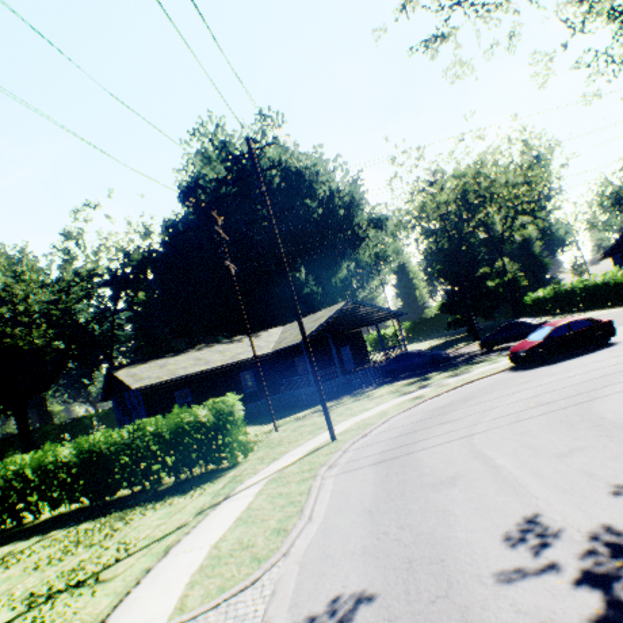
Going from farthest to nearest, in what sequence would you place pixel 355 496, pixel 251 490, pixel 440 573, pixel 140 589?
1. pixel 251 490
2. pixel 355 496
3. pixel 140 589
4. pixel 440 573

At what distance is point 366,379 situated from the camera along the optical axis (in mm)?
32677

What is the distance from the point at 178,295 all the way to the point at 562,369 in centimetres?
3745

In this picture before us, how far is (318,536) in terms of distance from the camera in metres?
8.20

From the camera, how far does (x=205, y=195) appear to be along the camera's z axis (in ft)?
174

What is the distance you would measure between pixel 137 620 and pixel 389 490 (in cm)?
533

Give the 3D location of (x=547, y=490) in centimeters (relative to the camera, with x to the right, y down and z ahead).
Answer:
(418, 318, 715)

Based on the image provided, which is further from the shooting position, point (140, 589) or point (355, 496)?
point (355, 496)

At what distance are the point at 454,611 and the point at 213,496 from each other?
9858 mm

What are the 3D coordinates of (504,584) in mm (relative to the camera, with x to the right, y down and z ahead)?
(2445, 3460, 5096)

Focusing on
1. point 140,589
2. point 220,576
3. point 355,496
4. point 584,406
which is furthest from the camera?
point 584,406

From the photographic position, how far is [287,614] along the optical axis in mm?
5959

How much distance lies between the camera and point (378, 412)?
1906 cm

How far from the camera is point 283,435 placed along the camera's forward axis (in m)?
20.5

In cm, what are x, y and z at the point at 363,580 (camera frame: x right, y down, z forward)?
(79, 404, 620)

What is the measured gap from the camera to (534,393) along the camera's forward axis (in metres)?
14.3

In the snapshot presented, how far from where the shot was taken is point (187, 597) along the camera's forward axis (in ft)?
23.8

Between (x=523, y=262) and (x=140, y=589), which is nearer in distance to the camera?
(x=140, y=589)

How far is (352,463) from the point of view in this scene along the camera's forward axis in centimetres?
1256

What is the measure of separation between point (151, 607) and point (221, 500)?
207 inches

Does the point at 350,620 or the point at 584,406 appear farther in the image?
the point at 584,406

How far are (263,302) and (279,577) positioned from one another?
41.1m

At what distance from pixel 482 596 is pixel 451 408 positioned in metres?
11.4
